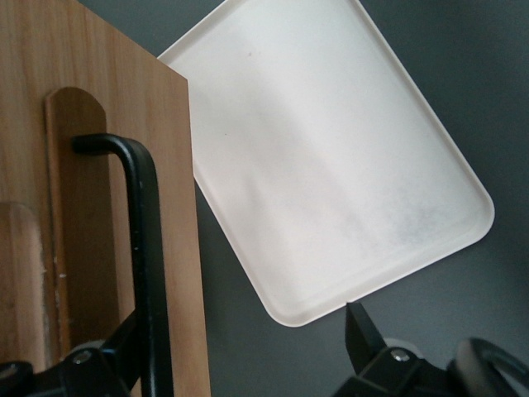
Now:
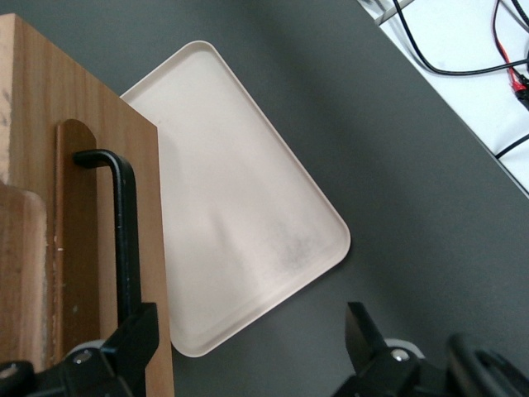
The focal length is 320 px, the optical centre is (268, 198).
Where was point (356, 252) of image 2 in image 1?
[497, 232]
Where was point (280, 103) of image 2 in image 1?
[412, 34]
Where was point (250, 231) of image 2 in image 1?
[361, 196]
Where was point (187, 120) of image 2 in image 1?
[286, 53]
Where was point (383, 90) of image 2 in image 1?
out of view
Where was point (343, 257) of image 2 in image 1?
[481, 237]
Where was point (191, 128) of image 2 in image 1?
[291, 64]
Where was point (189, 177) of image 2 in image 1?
[288, 126]
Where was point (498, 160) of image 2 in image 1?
out of view
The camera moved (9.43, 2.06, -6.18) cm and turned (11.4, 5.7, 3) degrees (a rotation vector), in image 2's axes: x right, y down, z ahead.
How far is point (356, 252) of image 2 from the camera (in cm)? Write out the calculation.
Match in image 1: (497, 232)
Lens distortion: small
With the camera's turn undone = (497, 232) rotated by (-11.4, -5.7, -3) degrees = (462, 283)
Parallax in x = 462 - 356 = 106 px
Pixels from centre = 462 - 268 = 194 px
Depth = (focal length * move right - pixels from centre * move ahead) / parallax = (320 * 9.43 - 194 * (-6.18)) / 106 = (3017.6 - (-1198.92)) / 106 = 4216.52 / 106 = 39.8 cm
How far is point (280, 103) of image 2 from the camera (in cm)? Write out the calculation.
Match in image 1: (412, 34)
Lens distortion: small
With the camera's turn undone = (412, 34) rotated by (-11.4, -5.7, -3) degrees = (360, 106)
Parallax in x = 360 - 280 = 80 px
Pixels from centre = 360 - 268 = 92 px
Depth = (focal length * move right - pixels from centre * move ahead) / parallax = (320 * 9.43 - 92 * (-6.18)) / 80 = (3017.6 - (-568.56)) / 80 = 3586.16 / 80 = 44.8 cm
